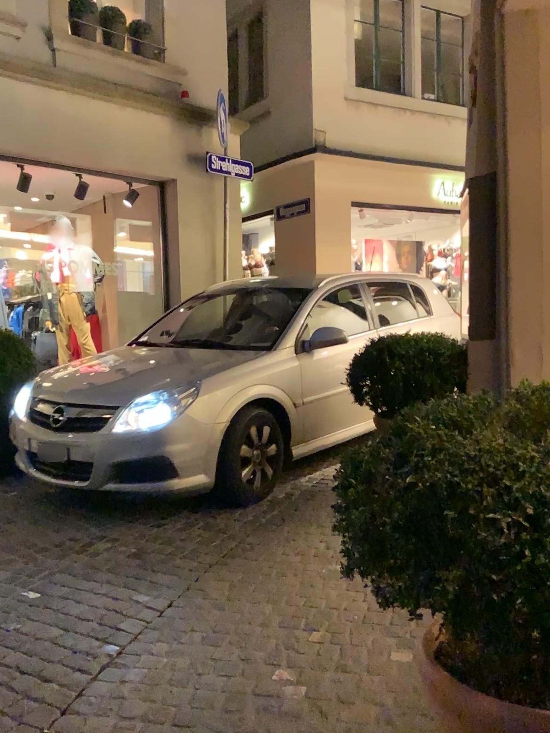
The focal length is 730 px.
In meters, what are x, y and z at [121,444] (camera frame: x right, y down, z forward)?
(-0.88, 0.45, 4.15)

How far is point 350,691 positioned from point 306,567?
1.10 meters

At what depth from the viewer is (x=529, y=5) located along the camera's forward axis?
419 centimetres

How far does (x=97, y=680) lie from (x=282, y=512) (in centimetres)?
198

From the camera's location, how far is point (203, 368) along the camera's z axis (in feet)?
14.9

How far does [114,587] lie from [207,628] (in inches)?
24.2

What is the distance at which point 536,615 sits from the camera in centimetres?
130

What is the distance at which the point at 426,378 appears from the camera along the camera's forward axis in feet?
14.2

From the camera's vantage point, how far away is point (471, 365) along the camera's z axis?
452cm

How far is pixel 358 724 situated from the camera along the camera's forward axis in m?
2.16

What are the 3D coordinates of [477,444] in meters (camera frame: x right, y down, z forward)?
(0.39, 0.15, 1.40)

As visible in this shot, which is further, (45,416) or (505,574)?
(45,416)

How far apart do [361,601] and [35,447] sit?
2.44m

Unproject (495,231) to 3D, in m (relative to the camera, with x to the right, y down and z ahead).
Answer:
(1.31, -0.80, 4.37)

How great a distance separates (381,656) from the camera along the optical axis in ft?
8.42

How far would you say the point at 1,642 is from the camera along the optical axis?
273 centimetres

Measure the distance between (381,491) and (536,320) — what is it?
9.94ft

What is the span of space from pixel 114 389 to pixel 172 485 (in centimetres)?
71

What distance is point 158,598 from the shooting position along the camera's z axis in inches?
123
